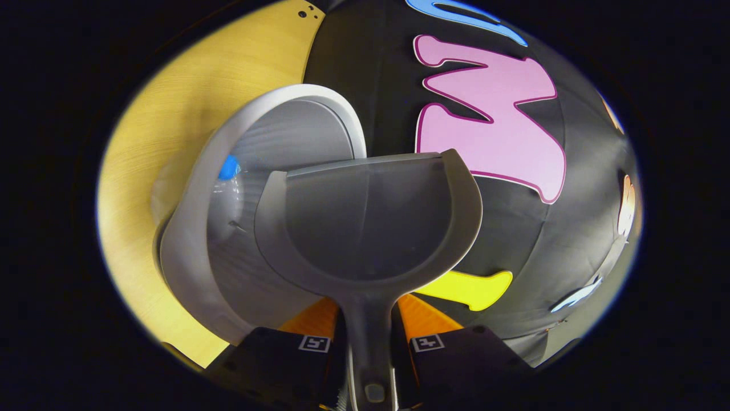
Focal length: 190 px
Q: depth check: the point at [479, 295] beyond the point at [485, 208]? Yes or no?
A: yes
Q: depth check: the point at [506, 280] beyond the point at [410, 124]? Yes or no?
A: yes
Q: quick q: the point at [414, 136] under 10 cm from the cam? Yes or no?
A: no
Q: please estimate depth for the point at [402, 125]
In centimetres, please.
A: 28.9 cm
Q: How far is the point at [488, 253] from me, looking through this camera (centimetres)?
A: 32.6 cm
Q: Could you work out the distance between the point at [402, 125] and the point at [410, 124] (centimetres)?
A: 1.5 cm
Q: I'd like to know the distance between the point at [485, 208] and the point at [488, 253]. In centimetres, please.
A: 12.3 cm
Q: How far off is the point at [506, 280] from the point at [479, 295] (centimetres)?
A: 8.6 cm
